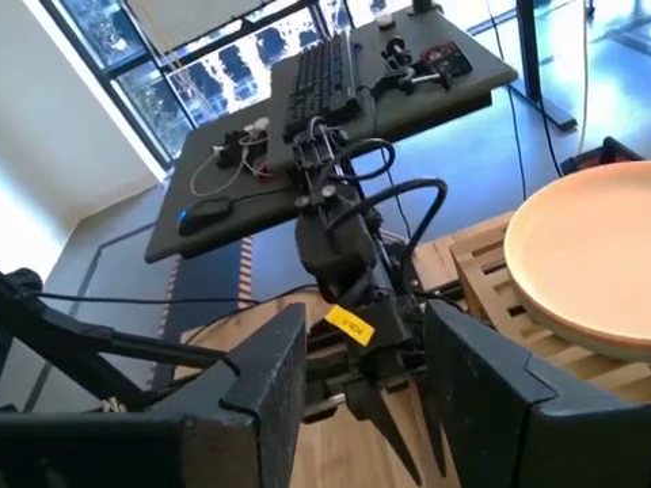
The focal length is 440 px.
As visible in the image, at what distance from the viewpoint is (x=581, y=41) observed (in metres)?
2.754

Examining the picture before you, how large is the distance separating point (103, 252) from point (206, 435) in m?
3.502

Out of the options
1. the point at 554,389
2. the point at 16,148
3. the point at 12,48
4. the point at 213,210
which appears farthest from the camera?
the point at 16,148

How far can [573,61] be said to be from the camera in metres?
2.605

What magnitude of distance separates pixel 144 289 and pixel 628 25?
333.9 centimetres

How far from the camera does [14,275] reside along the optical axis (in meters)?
0.486

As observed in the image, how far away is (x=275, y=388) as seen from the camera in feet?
0.219

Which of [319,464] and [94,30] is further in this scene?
[94,30]

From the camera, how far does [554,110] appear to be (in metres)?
2.327

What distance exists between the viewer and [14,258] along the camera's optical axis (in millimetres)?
3076

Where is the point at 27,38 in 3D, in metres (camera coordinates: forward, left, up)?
(2.867, 1.964, 1.355)

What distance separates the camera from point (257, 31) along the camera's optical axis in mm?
3102

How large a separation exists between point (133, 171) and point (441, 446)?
3.650 meters

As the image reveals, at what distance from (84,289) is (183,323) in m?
1.073

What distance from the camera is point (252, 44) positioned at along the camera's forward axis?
317.0cm

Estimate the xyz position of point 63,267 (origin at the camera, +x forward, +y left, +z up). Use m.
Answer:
(3.225, 1.942, -0.176)

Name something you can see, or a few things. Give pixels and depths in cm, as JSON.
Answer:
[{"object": "peach plate", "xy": [635, 258], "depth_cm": 34.4}]

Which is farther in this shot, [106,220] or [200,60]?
[106,220]
